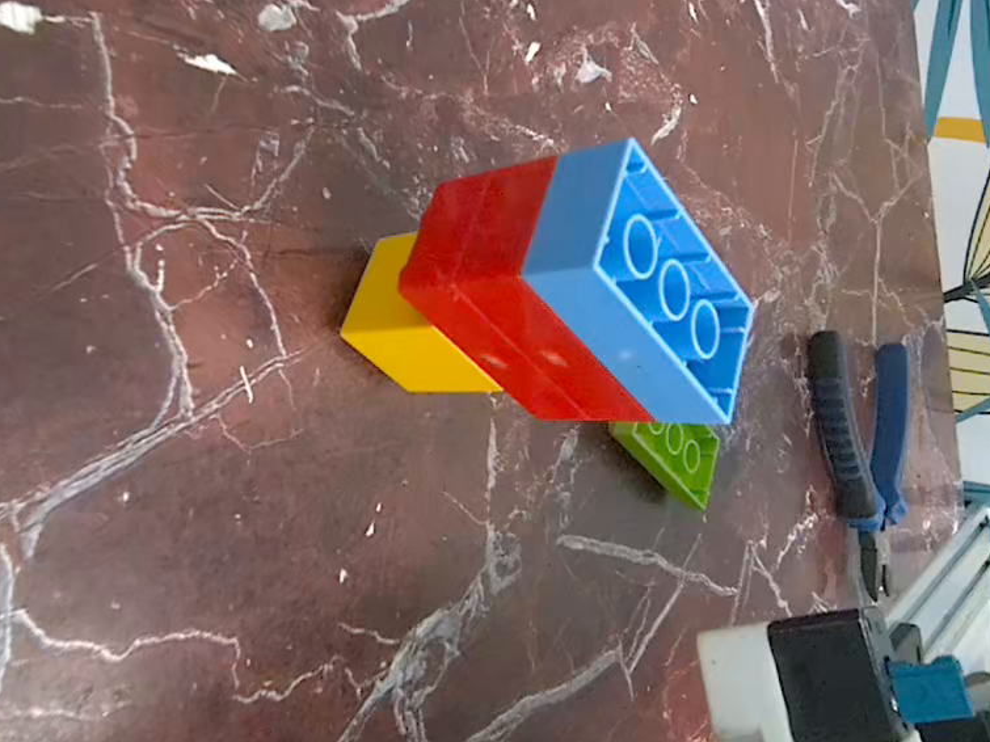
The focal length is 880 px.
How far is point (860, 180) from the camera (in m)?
0.57
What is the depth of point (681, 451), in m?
0.37
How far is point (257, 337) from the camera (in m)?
0.24
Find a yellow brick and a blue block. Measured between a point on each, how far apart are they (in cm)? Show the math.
Yellow brick: at (394, 332), depth ≈ 24.1 cm
Blue block: at (620, 266), depth ≈ 18.8 cm
Offset across the image ≈ 5.1 cm
Depth offset = 24.1 − 18.8 = 5.3 cm
Straight-line distance = √(offset across the image² + depth offset²) = √(5.1² + 5.3²) = 7.4 cm
